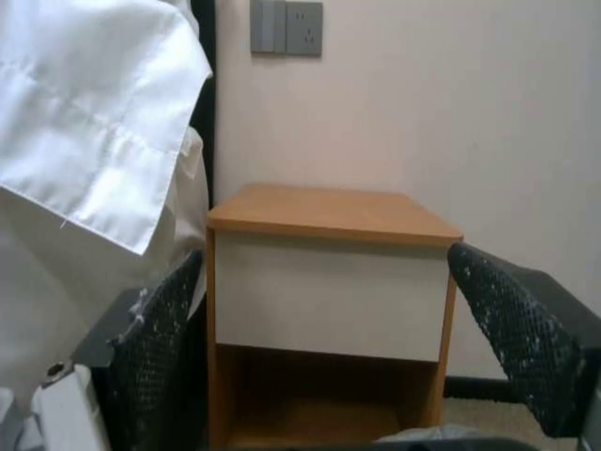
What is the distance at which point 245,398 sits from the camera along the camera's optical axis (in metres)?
0.717

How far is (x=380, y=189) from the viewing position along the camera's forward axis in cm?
78.5

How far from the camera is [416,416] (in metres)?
0.580

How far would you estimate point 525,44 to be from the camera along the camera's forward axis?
0.706 meters

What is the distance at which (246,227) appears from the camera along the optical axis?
45.3cm

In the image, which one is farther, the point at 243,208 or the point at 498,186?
the point at 498,186

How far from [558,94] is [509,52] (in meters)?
0.144

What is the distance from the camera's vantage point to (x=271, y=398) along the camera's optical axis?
28.44 inches

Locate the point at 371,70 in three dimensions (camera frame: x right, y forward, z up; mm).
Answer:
(168, 735, 288)

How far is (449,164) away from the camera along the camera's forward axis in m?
0.772

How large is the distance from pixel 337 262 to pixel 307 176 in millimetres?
341

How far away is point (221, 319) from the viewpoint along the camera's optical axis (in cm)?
50.0

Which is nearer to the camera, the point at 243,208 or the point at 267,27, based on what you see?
the point at 243,208

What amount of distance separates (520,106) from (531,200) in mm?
186

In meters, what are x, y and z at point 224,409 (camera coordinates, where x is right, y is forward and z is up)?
(-0.148, 0.579, -0.259)

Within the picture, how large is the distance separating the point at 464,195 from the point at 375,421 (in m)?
0.477

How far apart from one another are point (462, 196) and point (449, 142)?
4.42 inches

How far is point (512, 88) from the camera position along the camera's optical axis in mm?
729

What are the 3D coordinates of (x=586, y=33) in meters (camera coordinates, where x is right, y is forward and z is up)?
(0.648, 0.693, 0.336)

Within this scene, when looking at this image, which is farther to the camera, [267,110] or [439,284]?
[267,110]

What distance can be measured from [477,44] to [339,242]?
0.551 m
